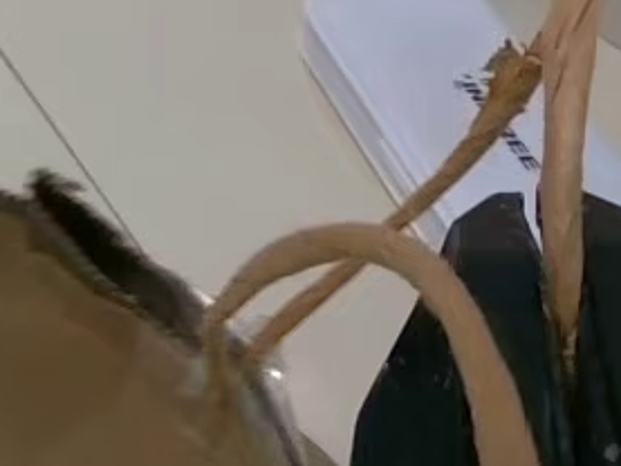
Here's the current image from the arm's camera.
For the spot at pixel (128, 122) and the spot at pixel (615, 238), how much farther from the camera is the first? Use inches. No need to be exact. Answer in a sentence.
In this image, the spot at pixel (128, 122) is behind the spot at pixel (615, 238) by roughly 12 inches.
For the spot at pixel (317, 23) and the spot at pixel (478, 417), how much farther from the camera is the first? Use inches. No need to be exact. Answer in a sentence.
In this image, the spot at pixel (317, 23) is behind the spot at pixel (478, 417) by roughly 13 inches.
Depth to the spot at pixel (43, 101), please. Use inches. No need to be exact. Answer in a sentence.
The image puts the spot at pixel (43, 101) at a depth of 15 inches.
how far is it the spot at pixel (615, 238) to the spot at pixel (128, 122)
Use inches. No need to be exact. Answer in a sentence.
The real-world distance between the spot at pixel (615, 238) and the spot at pixel (128, 122) is approximately 13 inches.
